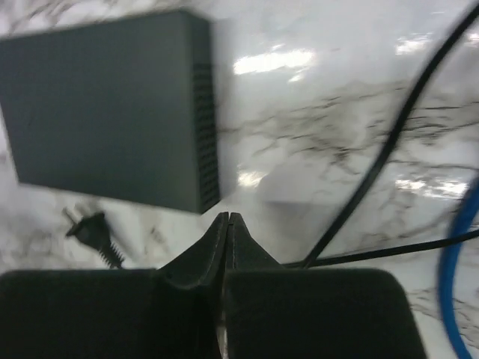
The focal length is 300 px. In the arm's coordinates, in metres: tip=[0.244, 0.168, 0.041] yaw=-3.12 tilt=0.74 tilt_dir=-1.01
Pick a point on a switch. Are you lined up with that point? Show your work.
Switch: pixel (105, 112)
Going straight down, the gripper lands at: (249, 204)
Error right in the image: about -0.074 m
Error up in the image: about 0.054 m
Image right, in the arm's axes = (cos(yaw), sin(yaw)) = (cos(-3.12), sin(-3.12)) = (-1.000, -0.022)
Image up, in the arm's axes = (-sin(yaw), cos(yaw)) = (0.022, -1.000)
Move = error right * image right + error up * image up = -0.074 * (-1.000, -0.022) + 0.054 * (0.022, -1.000) = (0.075, -0.052) m
Target = tip + move = (0.244, 0.168) + (0.075, -0.052) = (0.319, 0.116) m
Length of the move = sqrt(0.075^2 + (-0.052)^2) = 0.091 m
Lined up (within 0.02 m)? 0.091 >= 0.02, so no
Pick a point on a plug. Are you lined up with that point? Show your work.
Plug: pixel (90, 224)
Going straight down, the gripper lands at: (249, 204)
Error right in the image: about -0.119 m
Error up in the image: about -0.026 m
Image right, in the arm's axes = (cos(yaw), sin(yaw)) = (cos(-3.12), sin(-3.12)) = (-1.000, -0.022)
Image up, in the arm's axes = (-sin(yaw), cos(yaw)) = (0.022, -1.000)
Move = error right * image right + error up * image up = -0.119 * (-1.000, -0.022) + (-0.026) * (0.022, -1.000) = (0.118, 0.029) m
Target = tip + move = (0.244, 0.168) + (0.118, 0.029) = (0.362, 0.197) m
Length of the move = sqrt(0.118^2 + 0.029^2) = 0.122 m
Lined up (within 0.02 m)? 0.122 >= 0.02, so no
